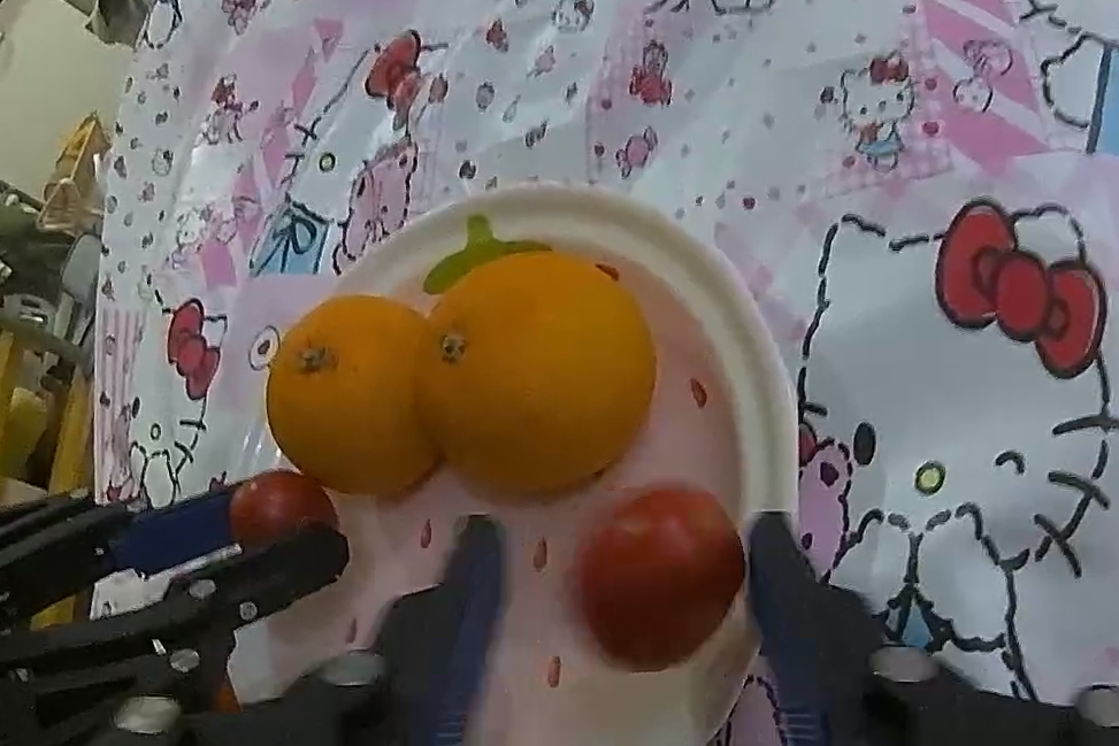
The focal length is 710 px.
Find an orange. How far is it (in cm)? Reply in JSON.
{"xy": [538, 364], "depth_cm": 16.1}
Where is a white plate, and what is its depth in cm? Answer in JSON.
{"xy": [571, 738], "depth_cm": 15.8}
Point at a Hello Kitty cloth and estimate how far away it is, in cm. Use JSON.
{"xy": [1082, 1], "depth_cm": 15.5}
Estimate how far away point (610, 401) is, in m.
0.168
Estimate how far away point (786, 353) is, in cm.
17.4
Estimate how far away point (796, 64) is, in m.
0.198
